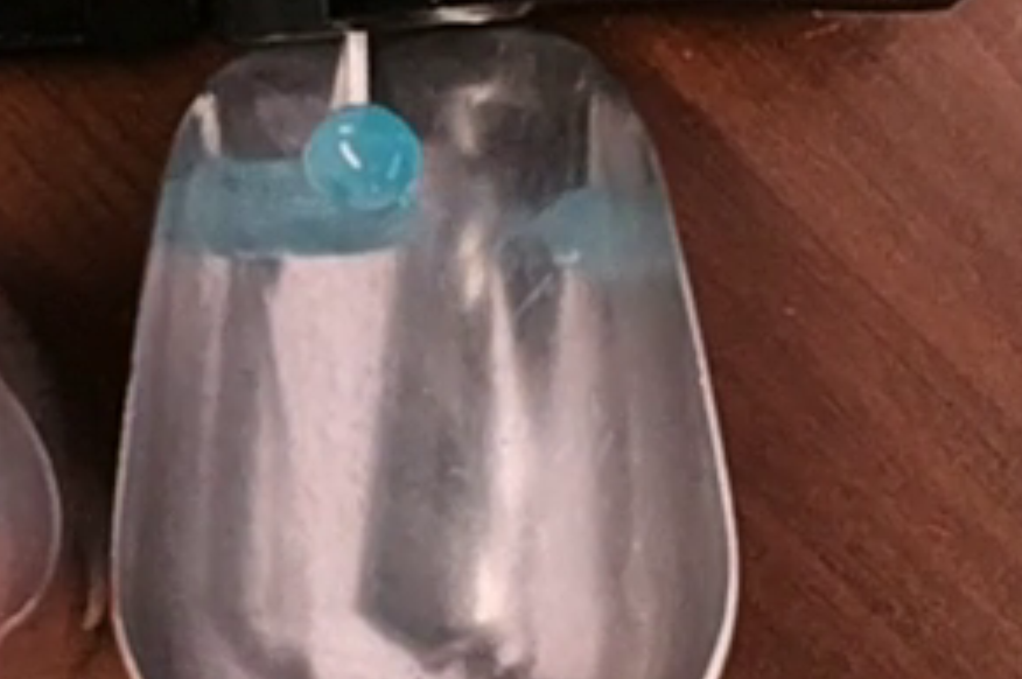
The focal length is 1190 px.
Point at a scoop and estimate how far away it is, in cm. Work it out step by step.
Position in the image: (432, 554)
Edges: (117, 577), (733, 577)
Span in pixels = 733 - 117 = 616 px
Actual span ~ 5.6 cm
Distance = focal length * actual span / span in pixels = 1190 * 5.6 / 616 = 10.8 cm
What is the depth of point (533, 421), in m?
0.13
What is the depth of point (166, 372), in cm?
11.8
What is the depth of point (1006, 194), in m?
0.19
